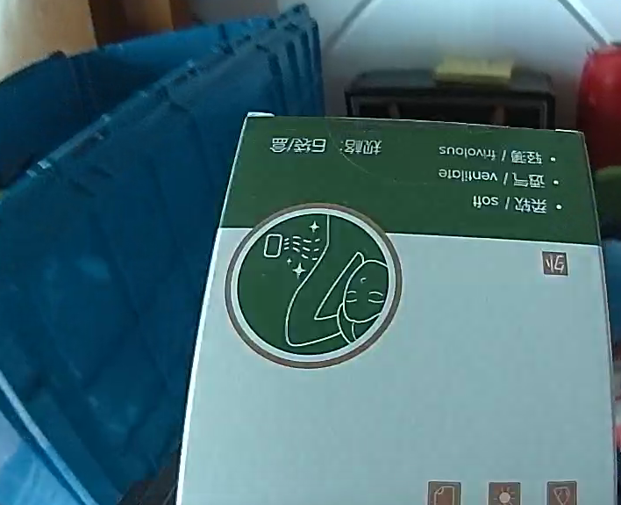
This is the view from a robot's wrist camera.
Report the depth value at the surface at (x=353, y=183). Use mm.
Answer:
109 millimetres
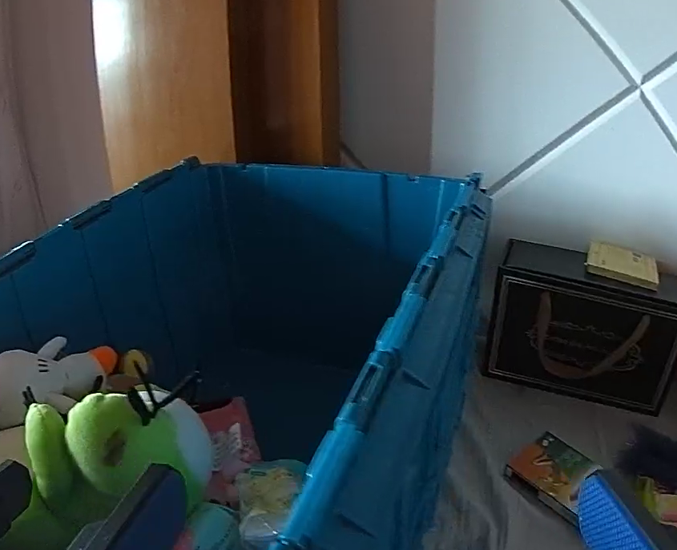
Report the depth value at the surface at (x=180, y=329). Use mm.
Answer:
648 millimetres
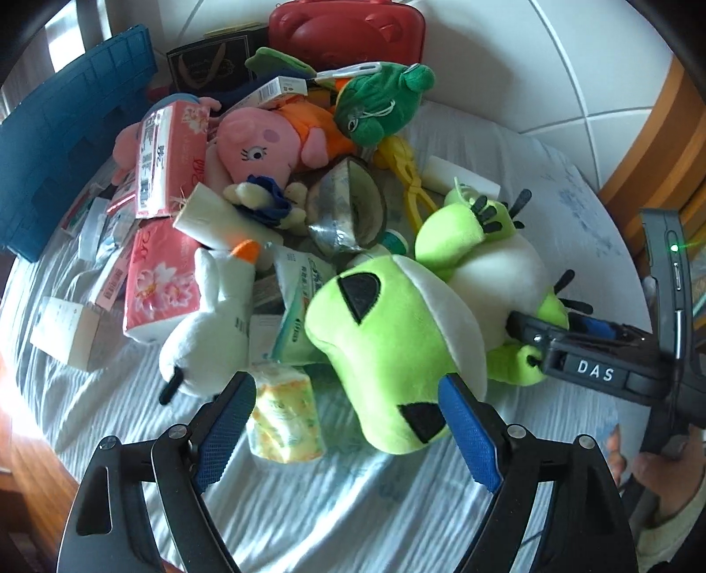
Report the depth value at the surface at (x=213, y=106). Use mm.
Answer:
281 millimetres
